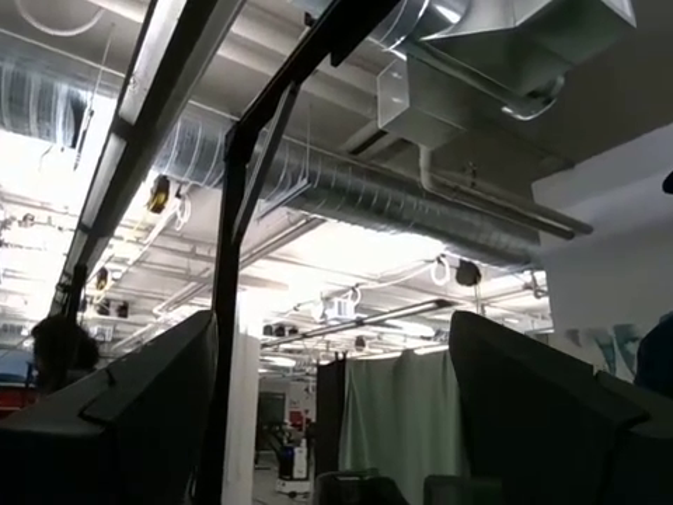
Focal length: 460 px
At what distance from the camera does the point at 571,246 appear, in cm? 321.7 cm.
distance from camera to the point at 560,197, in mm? 3348 mm.
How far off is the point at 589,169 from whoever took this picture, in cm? 319.2 cm.
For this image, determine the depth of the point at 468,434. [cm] 219.2 cm.
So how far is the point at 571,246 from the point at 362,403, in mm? 1792 mm.
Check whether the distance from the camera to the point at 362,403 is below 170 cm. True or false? False.
